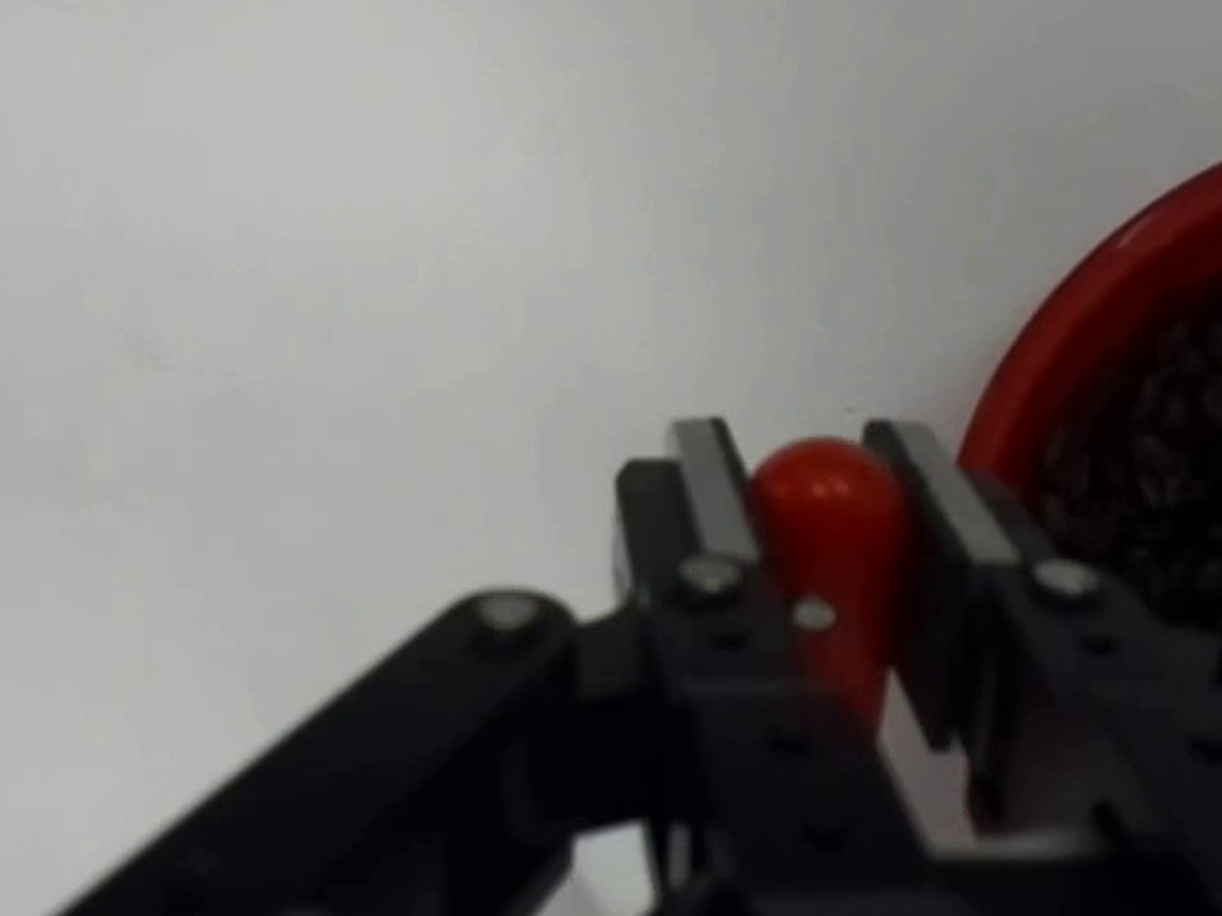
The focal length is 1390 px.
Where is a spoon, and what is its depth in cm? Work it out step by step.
Position in the image: (831, 514)
Edge pixels: (812, 437), (881, 700)
Apparent size = sqrt((881 - 812)**2 + (700 - 437)**2) = 272 px
True size ~ 3.0 cm
Depth = focal length * true size / apparent size = 1390 * 3.0 / 272 = 15.3 cm
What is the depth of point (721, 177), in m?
0.300
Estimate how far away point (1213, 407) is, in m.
0.250
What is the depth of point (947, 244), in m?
0.288
